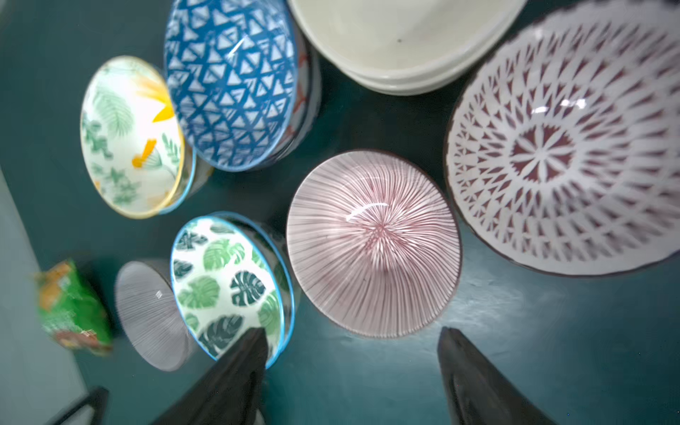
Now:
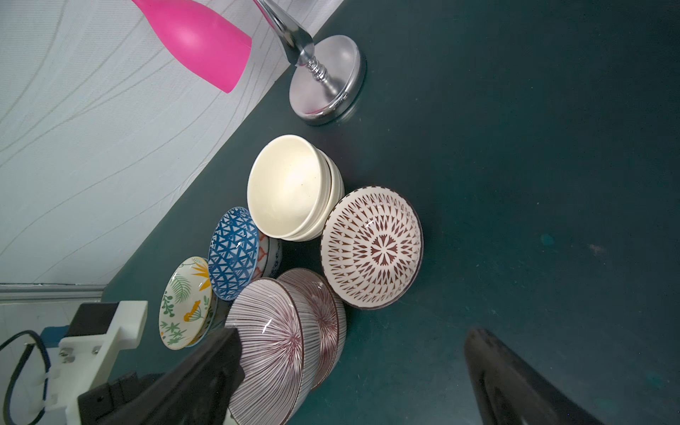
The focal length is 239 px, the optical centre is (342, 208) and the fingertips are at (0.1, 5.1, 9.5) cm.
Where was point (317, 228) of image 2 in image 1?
[445, 78]
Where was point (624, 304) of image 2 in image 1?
out of view
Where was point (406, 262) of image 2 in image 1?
[590, 194]
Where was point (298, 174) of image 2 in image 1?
out of view
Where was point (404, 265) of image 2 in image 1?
[584, 197]
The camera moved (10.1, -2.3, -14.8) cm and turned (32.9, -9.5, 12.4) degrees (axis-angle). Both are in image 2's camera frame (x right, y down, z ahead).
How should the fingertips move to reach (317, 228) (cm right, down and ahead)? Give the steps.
Same point in image 1: (445, 78)
Lens distortion: small
With the camera's turn undone = (445, 78) rotated by (-32.9, 9.5, -12.4) degrees = (462, 201)
Disparity in x = 462 − 317 = 145 px
Pixels from centre = 462 − 342 = 120 px
Depth = (focal length × move right − pixels from centre × move ahead) ÷ disparity = (239 × 10.1 − 120 × (-14.8)) ÷ 145 = (2413.9 − (-1776)) ÷ 145 = 4189.9 ÷ 145 = 28.9 cm
Right of the camera = (x − centre x) × depth ÷ focal length = (317 − 342) × 28.9 ÷ 239 = -3.0 cm
Down from the camera = (y − centre y) × depth ÷ focal length = (228 − 208) × 28.9 ÷ 239 = 2.4 cm
Offset = (right, down, depth) − fingertips = (-3.0, 2.4, 28.9) − (0.1, 5.1, 9.5) = (-3.1, -2.7, 19.4) cm
Is that point where the fingertips would close? no
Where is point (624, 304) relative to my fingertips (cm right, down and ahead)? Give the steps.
Same point in image 1: out of view, so can't triangulate
Depth ≈ 18.3 cm
Right of the camera ≈ 21.7 cm
Down from the camera ≈ 6.9 cm
Offset = (right, down, depth) − fingertips = (21.7, 6.9, 18.3) − (0.1, 5.1, 9.5) = (21.6, 1.8, 8.8) cm
Is that point where the fingertips would close? no
